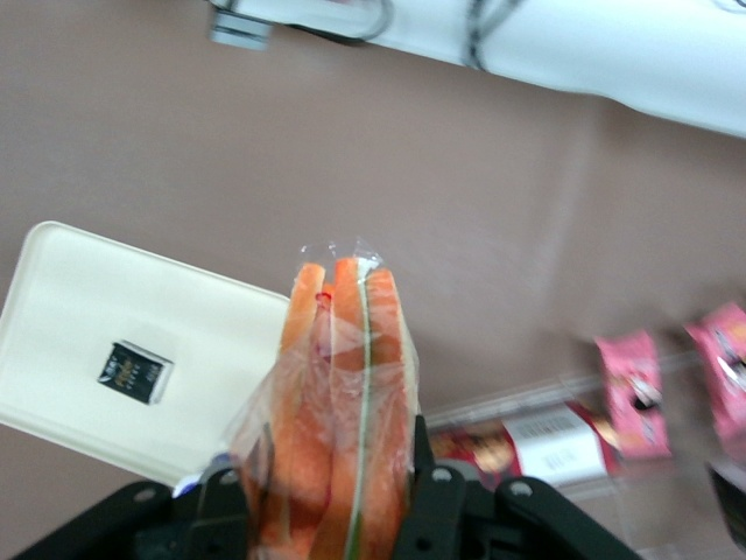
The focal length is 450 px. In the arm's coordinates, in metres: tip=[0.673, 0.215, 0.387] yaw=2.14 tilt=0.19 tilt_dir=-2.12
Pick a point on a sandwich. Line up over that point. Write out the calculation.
Sandwich: pixel (338, 408)
Spot straight below the gripper: (349, 434)
Gap right in the image ≈ 0.003 m
Gap up in the image ≈ 0.017 m
Image right, in the arm's axes = (cos(yaw), sin(yaw)) = (cos(2.14), sin(2.14)) = (-0.539, 0.842)
Image up, in the arm's axes = (-sin(yaw), cos(yaw)) = (-0.842, -0.539)
Move = gap right × image right + gap up × image up = 0.003 × (-0.539, 0.842) + 0.017 × (-0.842, -0.539) = (-0.016, -0.007) m
Target = tip + move = (0.673, 0.215) + (-0.016, -0.007) = (0.657, 0.208) m
Distance to move = √((-0.016)² + (-0.007)²) = 0.017 m
Already lined up (within 0.02 m)? 0.017 < 0.02, so yes
